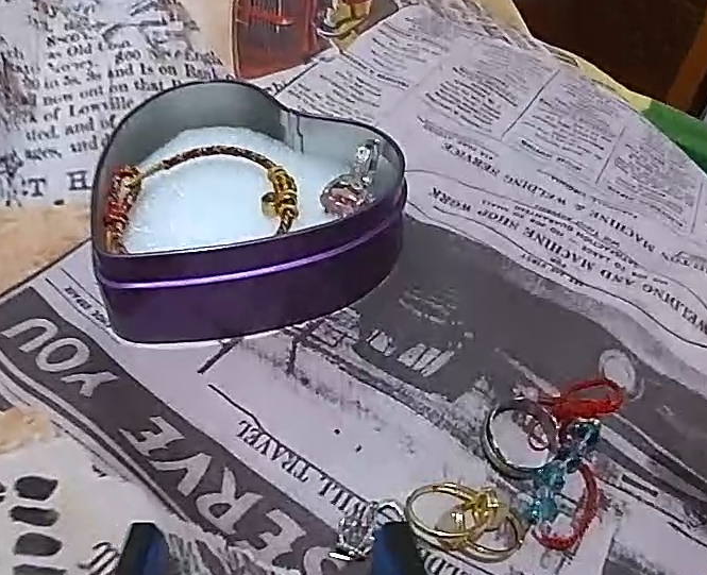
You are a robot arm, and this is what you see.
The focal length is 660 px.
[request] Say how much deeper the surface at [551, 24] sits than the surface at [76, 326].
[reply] roughly 164.8 cm
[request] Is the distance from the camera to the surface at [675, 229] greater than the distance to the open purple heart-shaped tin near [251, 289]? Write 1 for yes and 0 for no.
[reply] 1
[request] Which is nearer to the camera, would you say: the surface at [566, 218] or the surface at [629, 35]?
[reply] the surface at [566, 218]
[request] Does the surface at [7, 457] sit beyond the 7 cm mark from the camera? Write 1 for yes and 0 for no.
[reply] 1
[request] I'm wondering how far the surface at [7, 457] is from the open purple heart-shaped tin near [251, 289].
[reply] roughly 8.1 cm
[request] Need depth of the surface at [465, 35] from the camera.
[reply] roughly 35.1 cm
